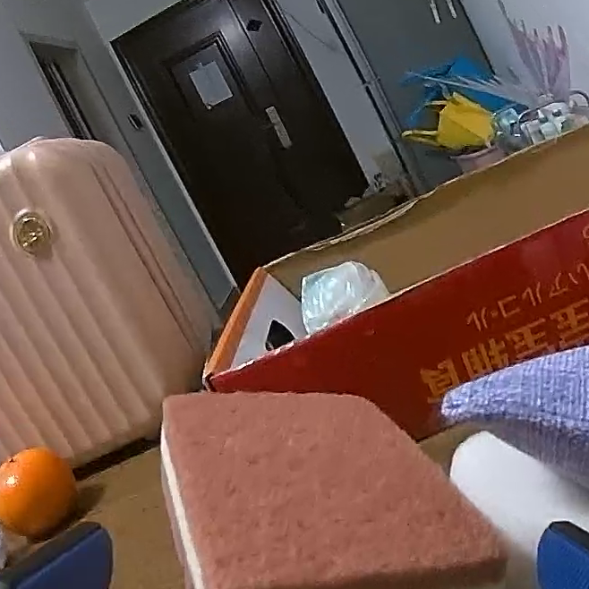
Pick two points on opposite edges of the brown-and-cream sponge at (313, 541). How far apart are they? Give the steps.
Physical size ≈ 7.3 cm
Opposite edges: (176, 548), (498, 532)
Size in the image = √((498 - 176)² + (548 - 532)²) = 322 px
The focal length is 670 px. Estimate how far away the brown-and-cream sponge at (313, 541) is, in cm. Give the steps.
Distance = focal length × physical size / size in the image = 670 × 7.3 / 322 = 15.2 cm
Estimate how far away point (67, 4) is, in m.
3.816
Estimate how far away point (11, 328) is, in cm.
44.0
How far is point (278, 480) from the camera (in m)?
0.161
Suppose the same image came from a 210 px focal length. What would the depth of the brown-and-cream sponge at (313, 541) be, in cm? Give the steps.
Distance = focal length × physical size / size in the image = 210 × 7.3 / 322 = 4.8 cm
